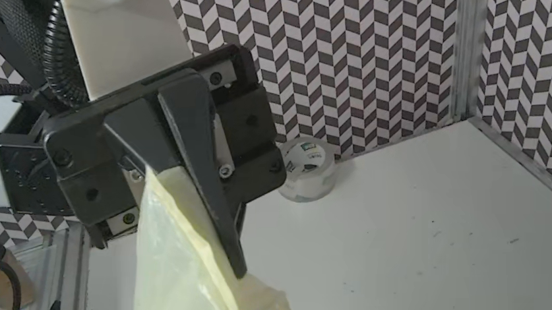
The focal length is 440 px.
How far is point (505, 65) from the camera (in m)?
0.709
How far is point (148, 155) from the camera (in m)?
0.158
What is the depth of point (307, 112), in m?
0.798
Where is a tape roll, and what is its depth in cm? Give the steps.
Pixel: (308, 154)
Opposite edges: (307, 201), (309, 137)
Span in pixels = √((309 − 307)² + (201 − 137)²) = 64 px
Actual span ≈ 10.8 cm
Distance = focal length × actual span / span in pixels = 440 × 10.8 / 64 = 74.2 cm
